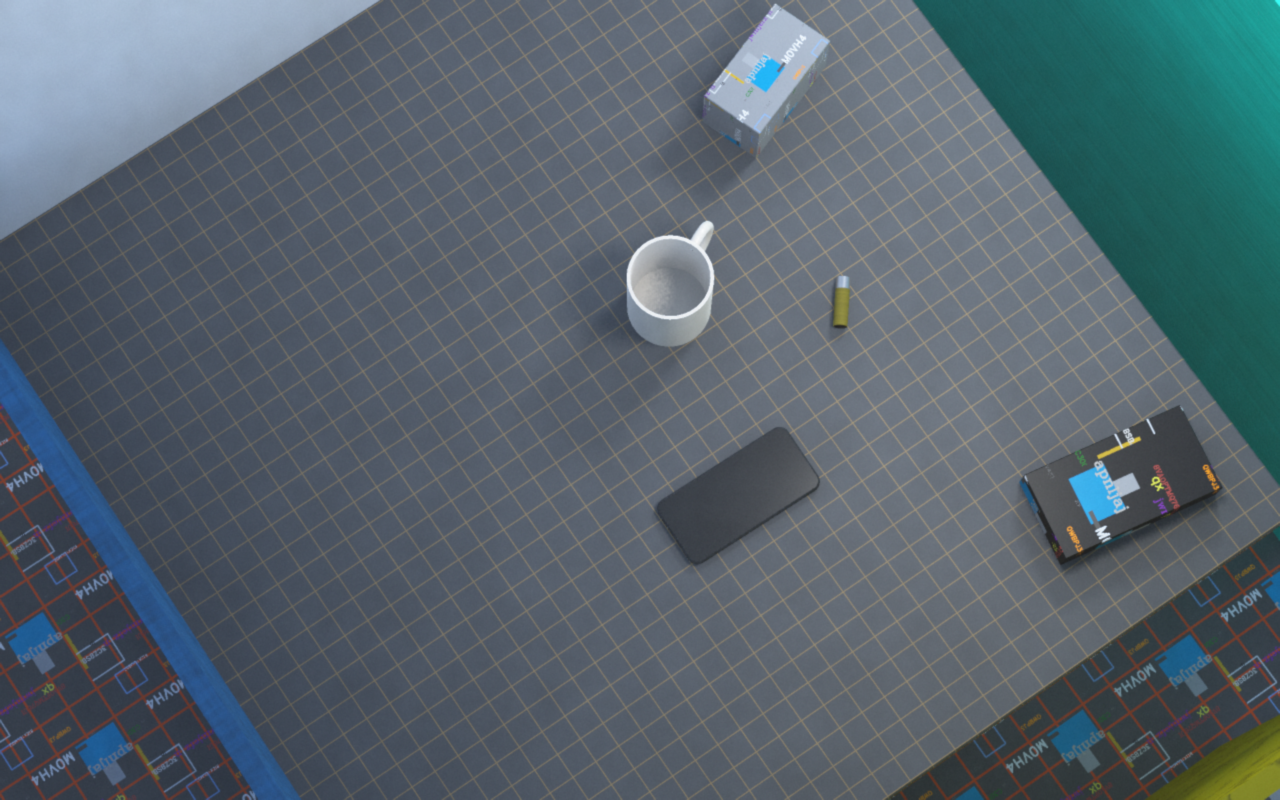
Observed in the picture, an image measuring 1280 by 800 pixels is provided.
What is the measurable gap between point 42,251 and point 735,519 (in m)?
0.73

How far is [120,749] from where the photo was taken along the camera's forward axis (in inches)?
135.40

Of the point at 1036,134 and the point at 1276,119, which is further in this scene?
the point at 1036,134

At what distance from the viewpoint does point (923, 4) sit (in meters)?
3.50

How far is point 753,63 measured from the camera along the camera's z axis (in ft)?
8.70

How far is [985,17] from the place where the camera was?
10.902 feet

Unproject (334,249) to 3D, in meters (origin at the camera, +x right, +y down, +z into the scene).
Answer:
(-0.301, -0.148, 2.683)

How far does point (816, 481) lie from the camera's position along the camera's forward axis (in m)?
2.62

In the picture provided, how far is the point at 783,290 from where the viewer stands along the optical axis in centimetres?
267.5

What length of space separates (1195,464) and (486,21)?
32.58 inches

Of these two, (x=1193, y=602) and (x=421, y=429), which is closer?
(x=421, y=429)

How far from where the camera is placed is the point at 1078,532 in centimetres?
258.3

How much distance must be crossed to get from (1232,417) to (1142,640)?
31.4 cm

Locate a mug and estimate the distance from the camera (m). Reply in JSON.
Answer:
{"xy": [671, 288], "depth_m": 2.671}

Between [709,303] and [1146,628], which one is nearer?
[709,303]

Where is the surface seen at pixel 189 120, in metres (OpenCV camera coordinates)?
(-0.449, -0.279, 2.714)

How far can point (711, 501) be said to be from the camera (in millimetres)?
2616

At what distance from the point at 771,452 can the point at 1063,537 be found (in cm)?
29.0

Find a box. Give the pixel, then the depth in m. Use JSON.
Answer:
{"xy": [765, 80], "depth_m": 2.647}
